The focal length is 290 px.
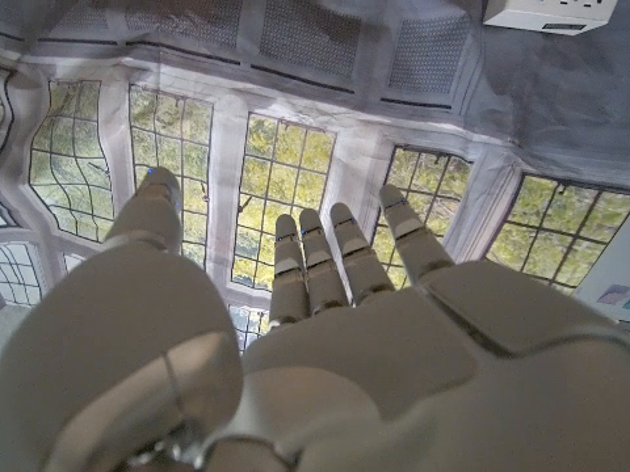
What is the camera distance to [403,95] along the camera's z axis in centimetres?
56.5

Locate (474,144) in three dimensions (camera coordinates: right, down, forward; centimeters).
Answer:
(28.2, -15.0, 55.9)

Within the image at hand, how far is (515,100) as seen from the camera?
52.8 centimetres

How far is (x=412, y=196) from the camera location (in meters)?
0.619

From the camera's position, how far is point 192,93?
1.703 feet

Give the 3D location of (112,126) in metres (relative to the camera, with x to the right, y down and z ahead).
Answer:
(-0.394, -0.195, 0.534)

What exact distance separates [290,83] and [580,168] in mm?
521

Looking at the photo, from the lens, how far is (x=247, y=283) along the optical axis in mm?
670

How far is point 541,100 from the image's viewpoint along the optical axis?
53.3 cm

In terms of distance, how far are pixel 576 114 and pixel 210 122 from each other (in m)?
0.629

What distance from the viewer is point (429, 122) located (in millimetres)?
574

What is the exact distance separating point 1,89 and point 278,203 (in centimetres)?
64.0

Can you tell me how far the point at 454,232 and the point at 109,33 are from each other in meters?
0.752

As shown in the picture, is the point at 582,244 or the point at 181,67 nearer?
the point at 181,67

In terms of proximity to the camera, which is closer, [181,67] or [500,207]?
[181,67]

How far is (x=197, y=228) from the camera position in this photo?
0.623m

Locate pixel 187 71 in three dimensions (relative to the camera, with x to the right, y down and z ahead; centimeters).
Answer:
(-23.2, -27.2, 51.0)

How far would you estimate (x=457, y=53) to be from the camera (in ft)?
1.720

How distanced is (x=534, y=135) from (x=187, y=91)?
61.3 cm

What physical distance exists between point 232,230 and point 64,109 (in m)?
0.400
